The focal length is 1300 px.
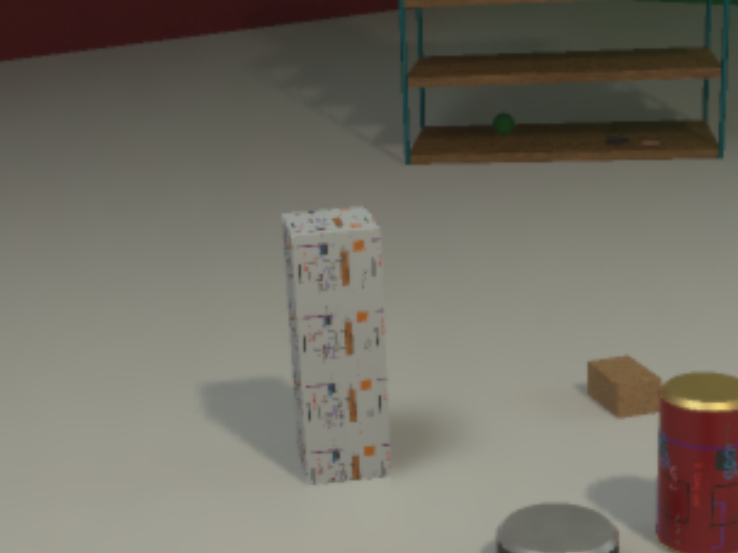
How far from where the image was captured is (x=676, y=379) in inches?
37.09

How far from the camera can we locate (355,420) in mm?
1067

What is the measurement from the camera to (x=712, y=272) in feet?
5.217

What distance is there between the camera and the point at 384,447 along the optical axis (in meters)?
1.078

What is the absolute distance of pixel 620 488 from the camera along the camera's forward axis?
1048mm

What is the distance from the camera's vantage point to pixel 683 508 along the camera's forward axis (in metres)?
0.925

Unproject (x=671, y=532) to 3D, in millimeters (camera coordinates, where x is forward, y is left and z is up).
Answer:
(938, -217, -185)

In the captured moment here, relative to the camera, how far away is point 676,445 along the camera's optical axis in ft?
3.008

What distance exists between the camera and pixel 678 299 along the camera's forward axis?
149.9 centimetres

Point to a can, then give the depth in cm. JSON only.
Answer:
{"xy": [557, 551], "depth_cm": 88.4}
